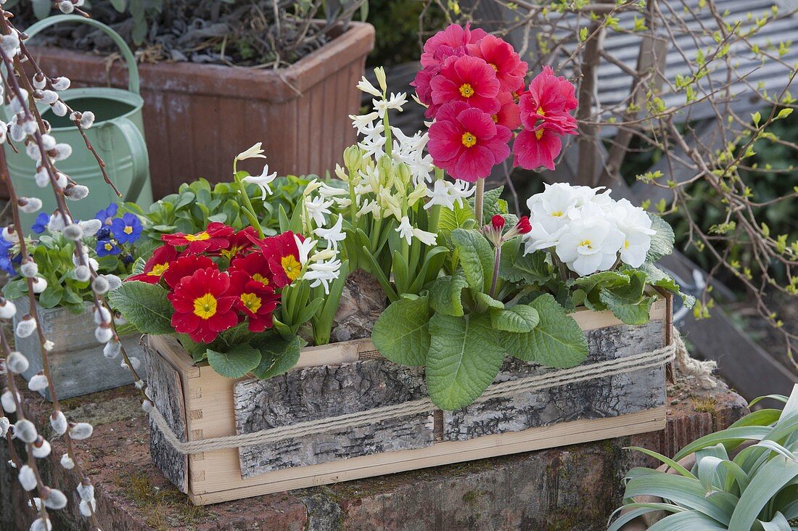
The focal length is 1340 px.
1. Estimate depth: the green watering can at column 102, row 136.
approx. 1.265m
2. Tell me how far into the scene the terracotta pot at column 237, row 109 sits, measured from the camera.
approx. 1.466m
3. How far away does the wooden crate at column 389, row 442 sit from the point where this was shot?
approx. 0.977m
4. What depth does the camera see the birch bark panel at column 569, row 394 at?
approx. 1.002m
